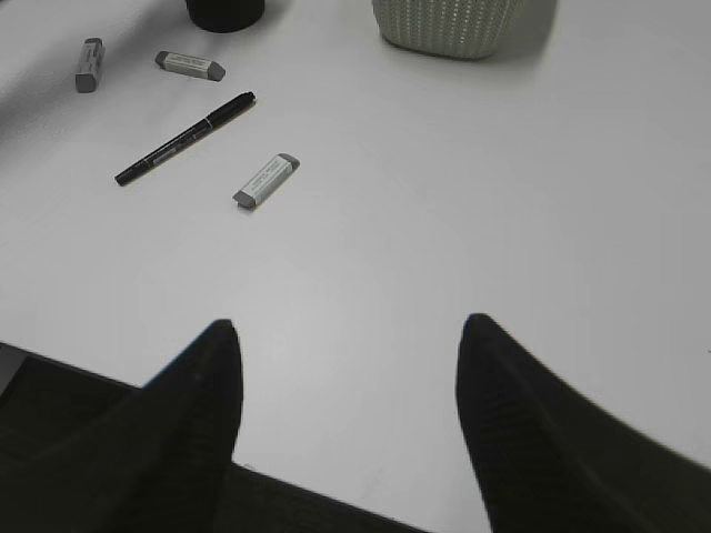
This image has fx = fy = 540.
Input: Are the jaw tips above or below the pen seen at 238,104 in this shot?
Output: Below.
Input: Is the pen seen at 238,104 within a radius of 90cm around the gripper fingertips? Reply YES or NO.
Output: YES.
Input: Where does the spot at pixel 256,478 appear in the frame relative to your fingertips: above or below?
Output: Below.
